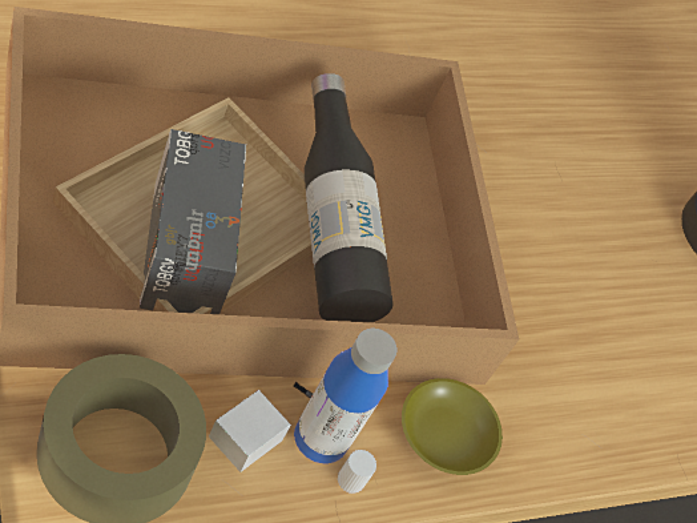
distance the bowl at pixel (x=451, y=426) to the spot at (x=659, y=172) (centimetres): 40.9
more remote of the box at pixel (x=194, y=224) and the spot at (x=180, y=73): spot at (x=180, y=73)
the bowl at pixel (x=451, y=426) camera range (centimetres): 105.2
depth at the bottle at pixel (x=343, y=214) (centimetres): 104.4
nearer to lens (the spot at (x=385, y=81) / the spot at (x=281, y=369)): spot at (x=281, y=369)
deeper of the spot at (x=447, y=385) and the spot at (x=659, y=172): spot at (x=659, y=172)
